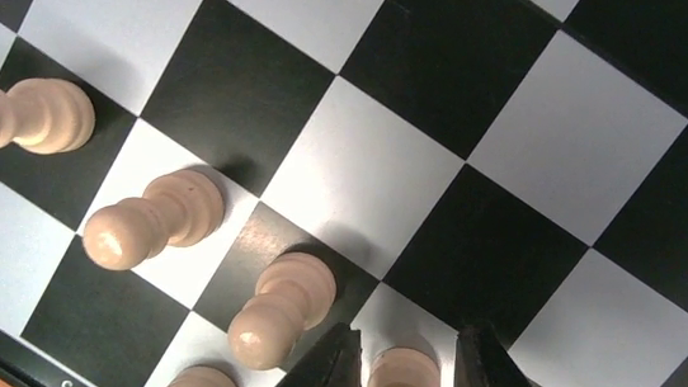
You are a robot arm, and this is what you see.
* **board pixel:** (x=533, y=140)
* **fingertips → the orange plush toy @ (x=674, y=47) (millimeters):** Not found.
